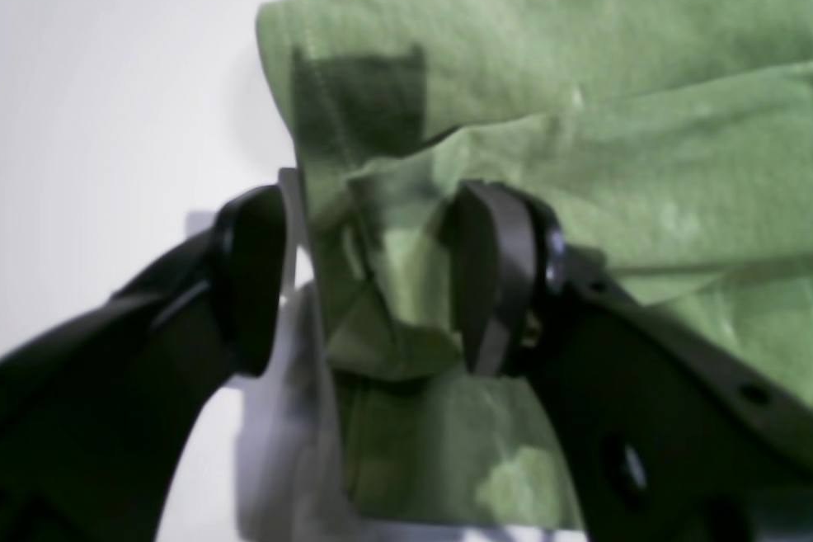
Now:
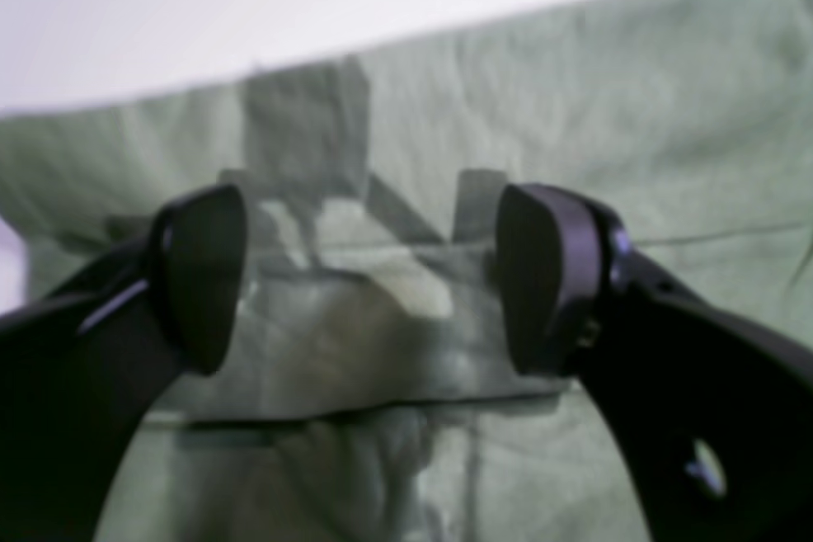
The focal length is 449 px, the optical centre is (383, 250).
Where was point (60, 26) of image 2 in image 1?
out of view
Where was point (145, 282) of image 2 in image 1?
on the gripper
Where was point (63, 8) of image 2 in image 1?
out of view
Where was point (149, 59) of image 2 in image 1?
out of view
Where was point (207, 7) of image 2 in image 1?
out of view
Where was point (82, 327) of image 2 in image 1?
on the gripper
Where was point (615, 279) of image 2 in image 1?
on the gripper
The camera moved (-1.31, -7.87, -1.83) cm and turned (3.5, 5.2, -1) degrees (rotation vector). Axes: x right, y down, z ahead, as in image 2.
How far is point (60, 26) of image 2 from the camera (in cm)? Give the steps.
Match in image 1: out of view, so can't triangulate
Estimated depth ≈ 17.0 cm
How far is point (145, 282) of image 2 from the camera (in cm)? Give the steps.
Match in image 1: it moves with the camera, so can't triangulate
Estimated depth ≈ 7.7 cm
